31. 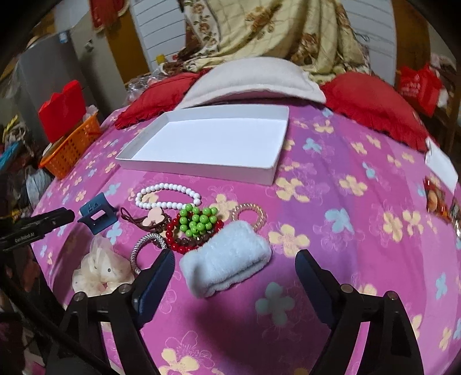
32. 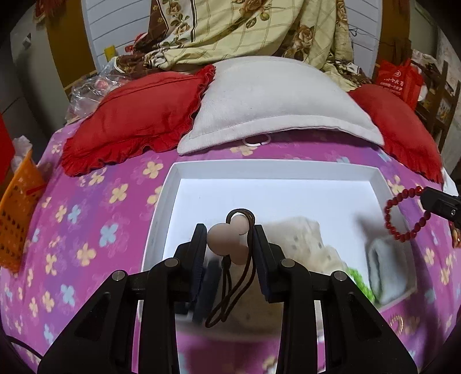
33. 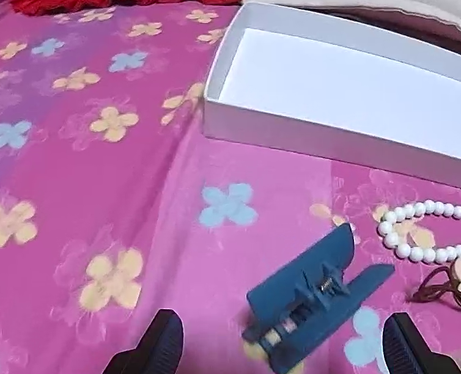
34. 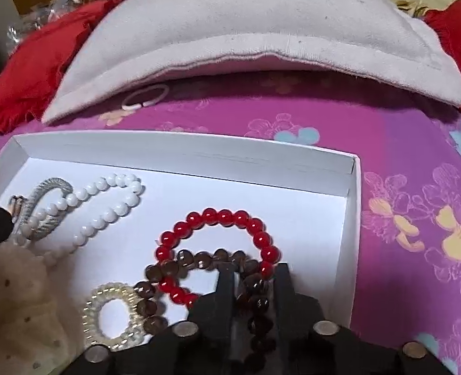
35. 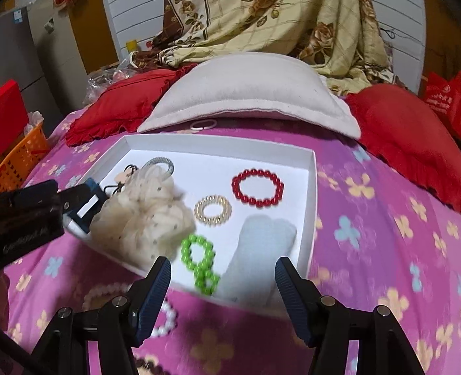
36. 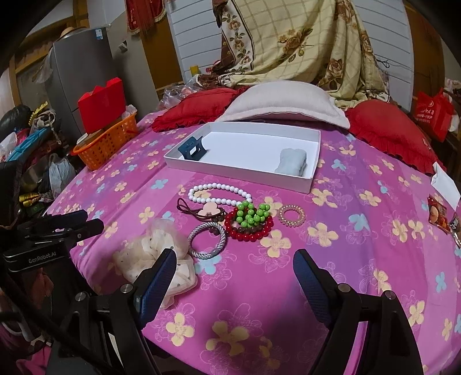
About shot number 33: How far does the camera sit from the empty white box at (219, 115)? ~25.5 cm
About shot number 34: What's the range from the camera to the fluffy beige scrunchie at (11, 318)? ~11.4 cm
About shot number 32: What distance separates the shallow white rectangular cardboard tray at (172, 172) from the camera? ~24.1 cm
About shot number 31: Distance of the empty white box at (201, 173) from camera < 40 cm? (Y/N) Y
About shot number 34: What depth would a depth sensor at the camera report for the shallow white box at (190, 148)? ~18.1 cm
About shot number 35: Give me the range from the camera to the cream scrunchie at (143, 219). ~20.3 cm
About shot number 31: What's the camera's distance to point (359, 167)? ~22.8 cm
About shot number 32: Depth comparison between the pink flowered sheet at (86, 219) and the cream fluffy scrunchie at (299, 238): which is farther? The pink flowered sheet
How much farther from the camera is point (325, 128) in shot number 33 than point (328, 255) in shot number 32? 9.1 cm
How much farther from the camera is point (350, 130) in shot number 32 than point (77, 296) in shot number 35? 10.1 cm
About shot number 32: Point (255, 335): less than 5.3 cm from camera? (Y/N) N
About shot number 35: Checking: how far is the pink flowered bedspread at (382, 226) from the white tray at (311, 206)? ~10.5 cm
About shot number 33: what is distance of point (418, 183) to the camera ~26.1 cm
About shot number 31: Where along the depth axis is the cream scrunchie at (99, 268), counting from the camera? ~15.7 cm
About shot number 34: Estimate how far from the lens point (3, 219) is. ~11.9 cm
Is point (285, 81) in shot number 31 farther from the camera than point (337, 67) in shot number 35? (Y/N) N
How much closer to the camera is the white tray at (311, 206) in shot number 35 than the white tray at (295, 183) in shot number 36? 7.4 cm
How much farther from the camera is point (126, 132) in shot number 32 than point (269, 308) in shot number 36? 12.1 cm
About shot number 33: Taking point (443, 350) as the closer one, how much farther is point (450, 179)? ~8.4 cm
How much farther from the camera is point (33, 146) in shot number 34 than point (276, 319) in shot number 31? 12.0 cm
